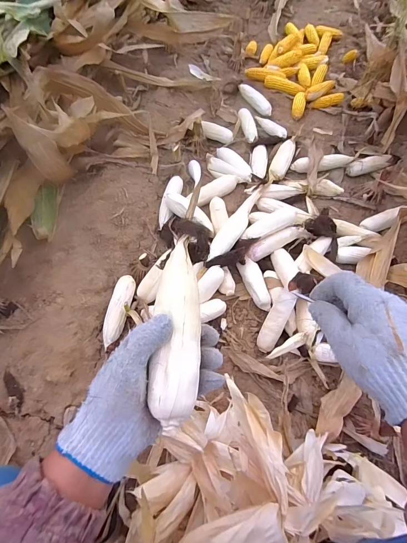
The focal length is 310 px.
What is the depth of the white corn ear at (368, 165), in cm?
116.8
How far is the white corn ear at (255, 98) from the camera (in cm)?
133.6
